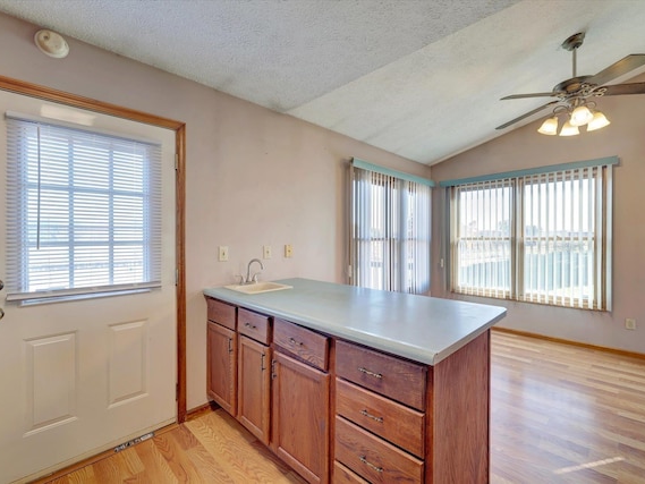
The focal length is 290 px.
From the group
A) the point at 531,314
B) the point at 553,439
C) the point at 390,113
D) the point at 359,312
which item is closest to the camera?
the point at 359,312

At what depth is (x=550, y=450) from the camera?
1749mm

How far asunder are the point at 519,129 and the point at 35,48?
4.77m

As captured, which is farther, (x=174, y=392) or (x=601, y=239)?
(x=601, y=239)

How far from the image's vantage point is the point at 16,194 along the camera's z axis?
1.50 meters

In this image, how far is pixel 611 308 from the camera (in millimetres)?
3220

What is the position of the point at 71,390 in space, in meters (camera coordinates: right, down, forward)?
(-1.37, 0.82, 1.65)

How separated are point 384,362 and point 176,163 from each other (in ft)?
5.98

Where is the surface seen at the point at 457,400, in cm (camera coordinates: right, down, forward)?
(52, 61, 112)

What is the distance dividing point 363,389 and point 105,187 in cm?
179

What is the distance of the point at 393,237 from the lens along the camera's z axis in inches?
147

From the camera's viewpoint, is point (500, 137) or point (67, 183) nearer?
point (67, 183)

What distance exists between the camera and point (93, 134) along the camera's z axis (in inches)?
67.4

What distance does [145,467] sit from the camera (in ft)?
5.47

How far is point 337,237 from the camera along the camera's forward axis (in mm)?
3139

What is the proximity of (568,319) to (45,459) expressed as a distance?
15.9 ft

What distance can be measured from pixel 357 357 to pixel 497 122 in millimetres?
3711

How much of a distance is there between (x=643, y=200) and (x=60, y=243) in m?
5.09

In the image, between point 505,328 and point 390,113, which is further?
point 505,328

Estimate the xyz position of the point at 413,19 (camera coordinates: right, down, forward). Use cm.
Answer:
(46, -113, 148)

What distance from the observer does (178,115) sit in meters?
2.04

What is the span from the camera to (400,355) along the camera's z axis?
1.04m

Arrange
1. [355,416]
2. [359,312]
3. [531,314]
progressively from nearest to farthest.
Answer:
[355,416] → [359,312] → [531,314]
